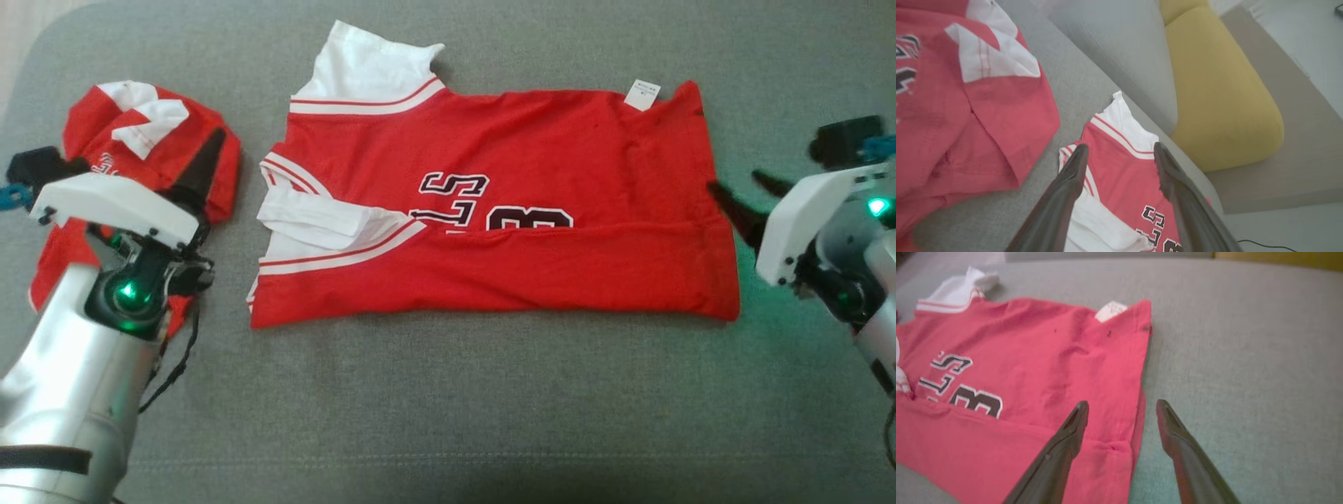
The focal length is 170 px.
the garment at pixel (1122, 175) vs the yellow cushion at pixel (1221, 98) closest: the garment
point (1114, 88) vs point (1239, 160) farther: point (1239, 160)
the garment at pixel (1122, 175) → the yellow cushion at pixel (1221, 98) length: 65 cm
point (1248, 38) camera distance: 115 cm
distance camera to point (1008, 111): 14 cm
